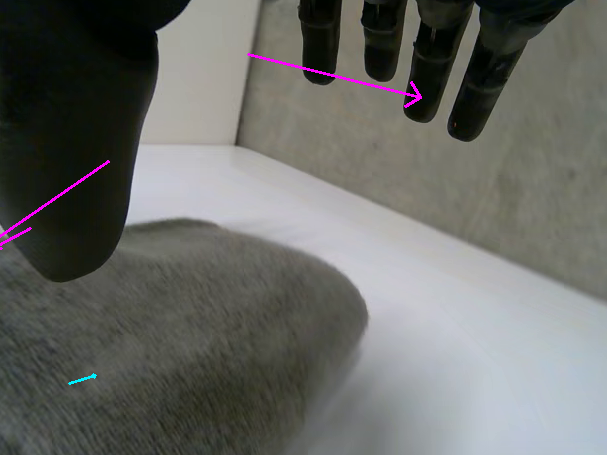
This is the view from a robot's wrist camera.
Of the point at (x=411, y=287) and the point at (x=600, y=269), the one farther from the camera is the point at (x=600, y=269).
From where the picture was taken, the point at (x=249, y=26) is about 33 inches away.
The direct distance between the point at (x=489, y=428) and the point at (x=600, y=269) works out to 16 inches.
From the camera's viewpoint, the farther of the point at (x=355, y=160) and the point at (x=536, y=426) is the point at (x=355, y=160).
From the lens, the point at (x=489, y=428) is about 10 inches away.
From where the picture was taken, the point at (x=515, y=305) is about 18 inches away.
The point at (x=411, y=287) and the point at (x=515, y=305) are 5 inches apart.
